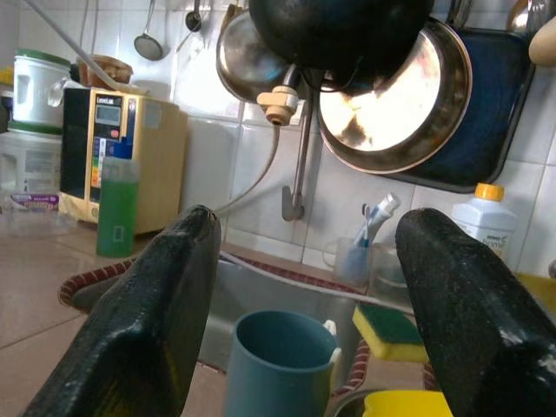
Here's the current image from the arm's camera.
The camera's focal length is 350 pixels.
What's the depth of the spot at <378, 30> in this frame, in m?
0.526m

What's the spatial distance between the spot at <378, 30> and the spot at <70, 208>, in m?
0.690m

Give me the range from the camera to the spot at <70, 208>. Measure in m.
0.743m

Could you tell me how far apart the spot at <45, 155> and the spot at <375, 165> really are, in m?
0.727m

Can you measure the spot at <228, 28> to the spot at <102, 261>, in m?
0.469m

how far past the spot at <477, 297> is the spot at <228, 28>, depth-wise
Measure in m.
0.568m

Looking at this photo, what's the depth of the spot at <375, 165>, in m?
0.631m

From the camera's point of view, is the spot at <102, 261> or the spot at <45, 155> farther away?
the spot at <45, 155>

